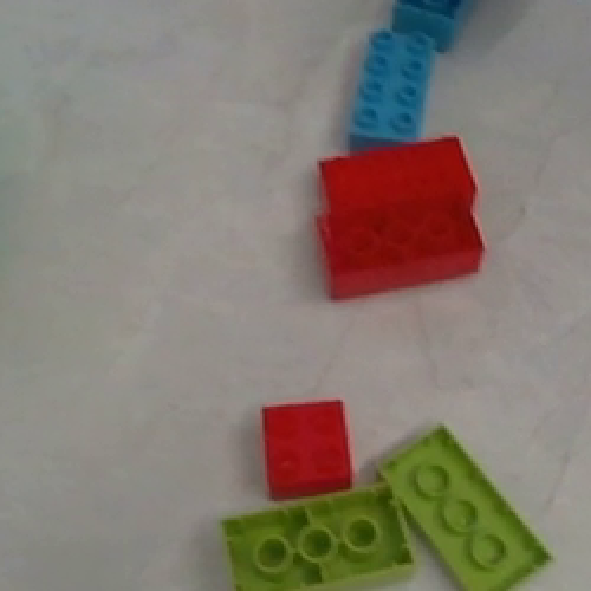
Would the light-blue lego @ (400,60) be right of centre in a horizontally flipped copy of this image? no
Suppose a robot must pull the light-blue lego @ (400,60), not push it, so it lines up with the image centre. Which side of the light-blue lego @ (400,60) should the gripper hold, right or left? left
